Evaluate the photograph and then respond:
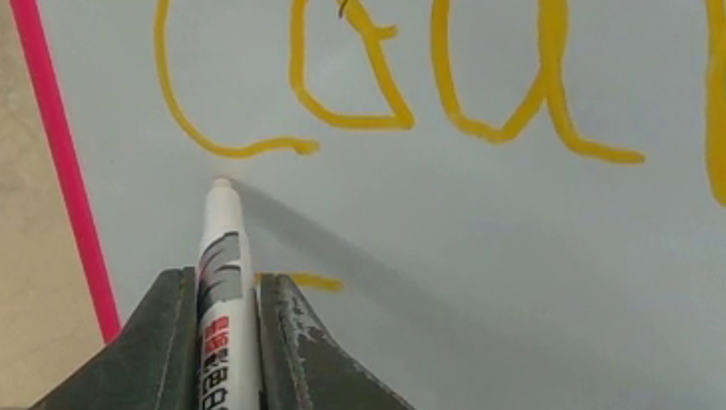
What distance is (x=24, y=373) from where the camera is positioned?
0.350 m

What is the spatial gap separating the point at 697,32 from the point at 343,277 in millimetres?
83

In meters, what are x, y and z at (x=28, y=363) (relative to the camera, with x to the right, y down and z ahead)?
(-0.140, 0.067, 0.351)

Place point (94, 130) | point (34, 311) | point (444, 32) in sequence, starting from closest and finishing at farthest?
point (444, 32) < point (94, 130) < point (34, 311)

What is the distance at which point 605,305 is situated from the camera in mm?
182

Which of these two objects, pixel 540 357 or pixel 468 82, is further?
pixel 540 357

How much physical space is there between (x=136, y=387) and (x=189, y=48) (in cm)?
9.0

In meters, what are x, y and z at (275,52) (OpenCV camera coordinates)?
(-0.017, -0.029, 0.163)

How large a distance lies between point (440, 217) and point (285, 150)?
3.4 cm

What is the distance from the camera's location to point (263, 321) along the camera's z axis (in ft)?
0.402

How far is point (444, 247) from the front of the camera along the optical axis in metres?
0.180

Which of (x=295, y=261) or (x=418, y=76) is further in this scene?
(x=295, y=261)

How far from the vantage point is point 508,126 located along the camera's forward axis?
0.165 meters

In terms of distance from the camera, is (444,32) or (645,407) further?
(645,407)

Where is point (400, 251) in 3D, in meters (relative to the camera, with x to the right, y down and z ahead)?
(0.007, 0.009, 0.182)

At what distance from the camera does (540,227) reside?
0.175m

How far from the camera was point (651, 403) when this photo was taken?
0.194 meters

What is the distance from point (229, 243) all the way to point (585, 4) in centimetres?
7.3

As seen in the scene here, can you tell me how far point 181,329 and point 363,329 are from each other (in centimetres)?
8.6

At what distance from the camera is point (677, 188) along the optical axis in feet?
0.547

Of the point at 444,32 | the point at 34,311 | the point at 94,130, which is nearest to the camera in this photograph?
the point at 444,32

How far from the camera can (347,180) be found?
17.5 cm

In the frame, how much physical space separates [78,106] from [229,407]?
95 mm
